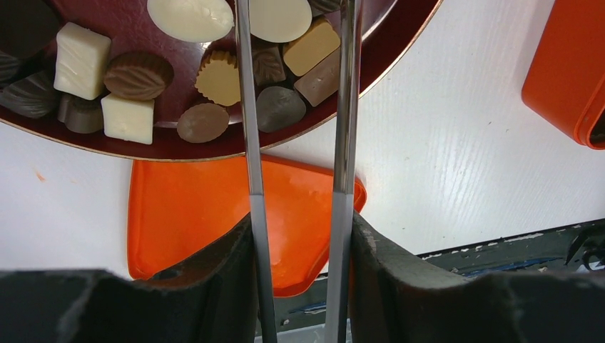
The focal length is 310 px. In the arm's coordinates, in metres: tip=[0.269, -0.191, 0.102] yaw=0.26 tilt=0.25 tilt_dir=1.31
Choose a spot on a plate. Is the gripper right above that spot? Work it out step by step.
Plate: pixel (396, 18)
Spot straight below the gripper: (303, 211)
Error right in the image ≈ 0.064 m
Error up in the image ≈ 0.068 m
Image right, in the arm's axes = (cos(yaw), sin(yaw)) = (cos(0.26), sin(0.26)) = (0.966, 0.257)
Image up, in the arm's axes = (-sin(yaw), cos(yaw)) = (-0.257, 0.966)
Move = error right · image right + error up · image up = 0.064 · (0.966, 0.257) + 0.068 · (-0.257, 0.966) = (0.044, 0.082) m
New position = tip + move = (0.269, -0.191) + (0.044, 0.082) = (0.313, -0.109) m
Length of the move = √(0.044² + 0.082²) = 0.093 m
Lined up (within 0.02 m)? 0.093 ≥ 0.02, so no
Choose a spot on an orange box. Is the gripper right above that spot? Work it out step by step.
Orange box: pixel (563, 89)
Spot straight below the gripper: (303, 211)
Error right in the image ≈ 0.174 m
Error up in the image ≈ 0.027 m
Image right, in the arm's axes = (cos(yaw), sin(yaw)) = (cos(0.26), sin(0.26)) = (0.966, 0.257)
Image up, in the arm's axes = (-sin(yaw), cos(yaw)) = (-0.257, 0.966)
Move = error right · image right + error up · image up = 0.174 · (0.966, 0.257) + 0.027 · (-0.257, 0.966) = (0.161, 0.071) m
New position = tip + move = (0.269, -0.191) + (0.161, 0.071) = (0.430, -0.120) m
Length of the move = √(0.161² + 0.071²) = 0.176 m
Lined up (within 0.02 m)? 0.176 ≥ 0.02, so no
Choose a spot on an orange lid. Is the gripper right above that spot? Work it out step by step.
Orange lid: pixel (190, 204)
Spot straight below the gripper: (303, 211)
Error right in the image ≈ -0.084 m
Error up in the image ≈ -0.071 m (measured in the arm's xy plane; from this camera angle, the point appears above the landing spot)
Image right, in the arm's axes = (cos(yaw), sin(yaw)) = (cos(0.26), sin(0.26)) = (0.966, 0.257)
Image up, in the arm's axes = (-sin(yaw), cos(yaw)) = (-0.257, 0.966)
Move = error right · image right + error up · image up = -0.084 · (0.966, 0.257) + (-0.071) · (-0.257, 0.966) = (-0.063, -0.090) m
New position = tip + move = (0.269, -0.191) + (-0.063, -0.090) = (0.206, -0.281) m
Length of the move = √((-0.063)² + (-0.090)²) = 0.110 m
Lined up (within 0.02 m)? 0.110 ≥ 0.02, so no
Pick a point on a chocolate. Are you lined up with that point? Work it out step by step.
Chocolate: pixel (139, 75)
Spot straight below the gripper: (303, 211)
Error right in the image ≈ -0.082 m
Error up in the image ≈ 0.045 m
Image right, in the arm's axes = (cos(yaw), sin(yaw)) = (cos(0.26), sin(0.26)) = (0.966, 0.257)
Image up, in the arm's axes = (-sin(yaw), cos(yaw)) = (-0.257, 0.966)
Move = error right · image right + error up · image up = -0.082 · (0.966, 0.257) + 0.045 · (-0.257, 0.966) = (-0.091, 0.022) m
New position = tip + move = (0.269, -0.191) + (-0.091, 0.022) = (0.178, -0.169) m
Length of the move = √((-0.091)² + 0.022²) = 0.094 m
Lined up (within 0.02 m)? 0.094 ≥ 0.02, so no
